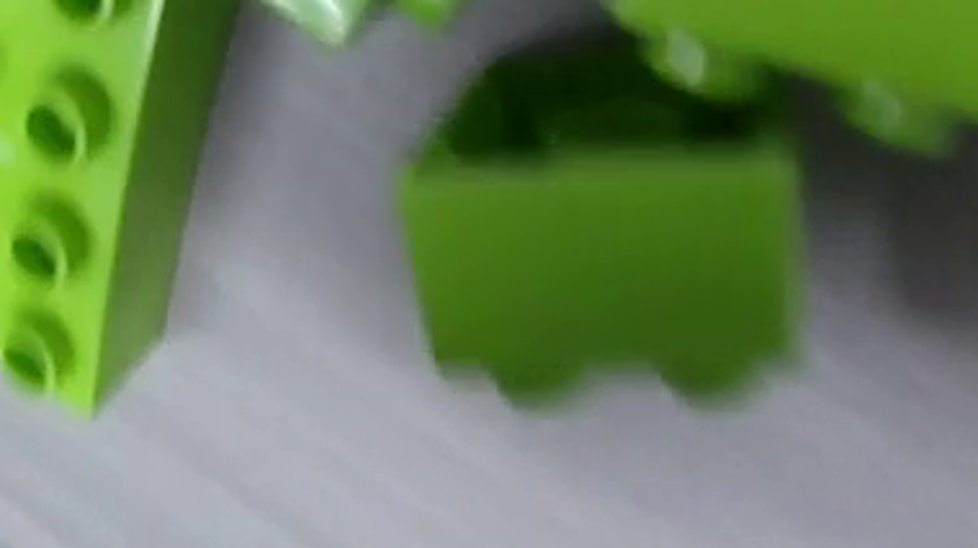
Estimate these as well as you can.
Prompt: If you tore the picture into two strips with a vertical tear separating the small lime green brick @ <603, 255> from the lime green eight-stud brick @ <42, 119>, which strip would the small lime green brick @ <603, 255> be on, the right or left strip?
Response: right

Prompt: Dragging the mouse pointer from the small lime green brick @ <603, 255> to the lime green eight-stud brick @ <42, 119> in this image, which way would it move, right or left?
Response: left

